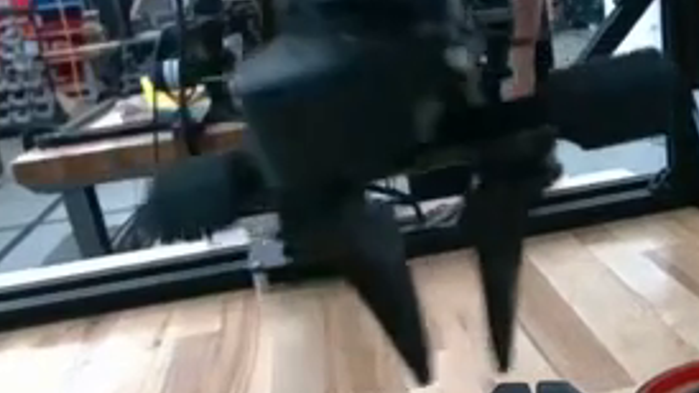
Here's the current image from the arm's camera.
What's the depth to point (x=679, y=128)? 754 mm.
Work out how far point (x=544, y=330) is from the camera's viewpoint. 564 mm.
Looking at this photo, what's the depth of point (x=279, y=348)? 611 mm.
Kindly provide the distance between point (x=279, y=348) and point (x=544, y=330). 194 mm.
